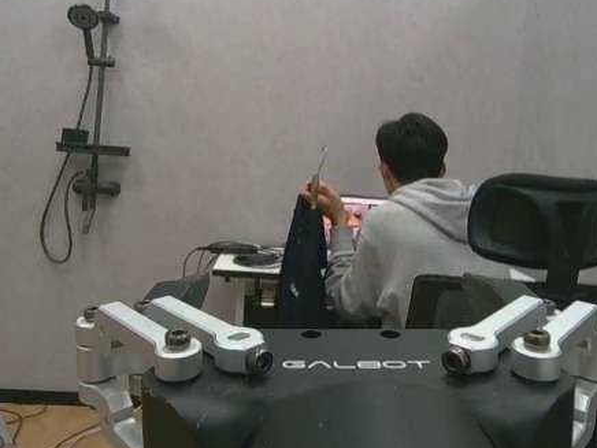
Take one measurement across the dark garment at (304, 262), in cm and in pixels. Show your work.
True span ≈ 11.9 cm
Endpoints: (282, 262), (326, 263)
Span in pixels = √((326 − 282)² + (263 − 262)²) = 44 px
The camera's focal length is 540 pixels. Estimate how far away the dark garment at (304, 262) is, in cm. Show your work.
Depth = focal length × true span / span in pixels = 540 × 11.9 / 44 = 146.0 cm
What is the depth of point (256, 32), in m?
2.374
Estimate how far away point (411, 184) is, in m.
1.407
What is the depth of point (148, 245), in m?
2.354
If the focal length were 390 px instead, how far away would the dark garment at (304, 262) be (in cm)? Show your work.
Depth = focal length × true span / span in pixels = 390 × 11.9 / 44 = 105.5 cm
